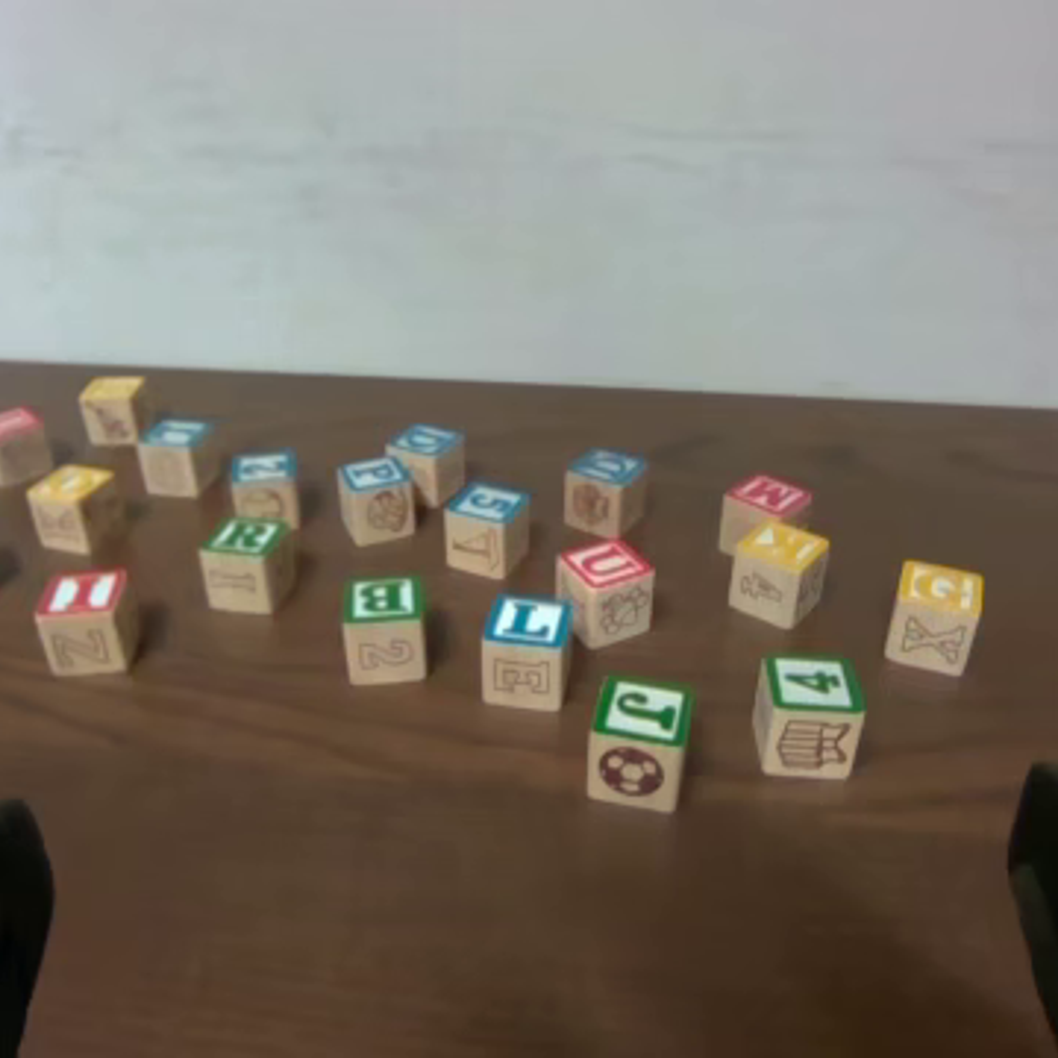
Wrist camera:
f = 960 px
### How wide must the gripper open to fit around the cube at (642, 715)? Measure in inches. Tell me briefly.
Somewhere near 1.2 inches.

